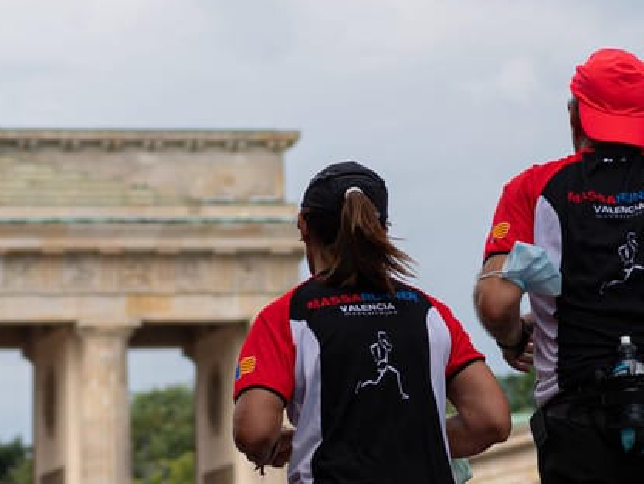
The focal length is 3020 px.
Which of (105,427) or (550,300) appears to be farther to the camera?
(105,427)

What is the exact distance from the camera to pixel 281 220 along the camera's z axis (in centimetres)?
7640

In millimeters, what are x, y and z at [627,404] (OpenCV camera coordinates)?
(864, 459, 8557)

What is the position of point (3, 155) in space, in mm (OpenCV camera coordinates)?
(-8076, -2196, 76675)

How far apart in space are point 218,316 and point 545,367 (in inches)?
2670

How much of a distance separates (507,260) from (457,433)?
53 cm

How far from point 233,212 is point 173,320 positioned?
314cm

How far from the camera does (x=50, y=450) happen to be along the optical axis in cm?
7947

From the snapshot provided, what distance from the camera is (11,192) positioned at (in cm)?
7622

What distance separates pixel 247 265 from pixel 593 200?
222 ft

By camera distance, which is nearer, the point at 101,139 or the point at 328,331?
the point at 328,331

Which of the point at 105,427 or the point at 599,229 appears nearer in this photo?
the point at 599,229

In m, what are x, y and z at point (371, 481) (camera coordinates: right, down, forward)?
(0.14, 0.66, 8.30)

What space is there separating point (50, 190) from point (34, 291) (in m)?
2.67

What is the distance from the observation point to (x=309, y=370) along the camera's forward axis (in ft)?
27.6

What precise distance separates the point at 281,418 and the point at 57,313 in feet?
222

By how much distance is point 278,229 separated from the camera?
7645cm

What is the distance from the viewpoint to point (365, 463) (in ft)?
27.3

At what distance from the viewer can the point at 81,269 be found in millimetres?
75652

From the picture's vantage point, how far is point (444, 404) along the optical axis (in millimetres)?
8516

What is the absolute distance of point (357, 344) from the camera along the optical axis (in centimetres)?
841
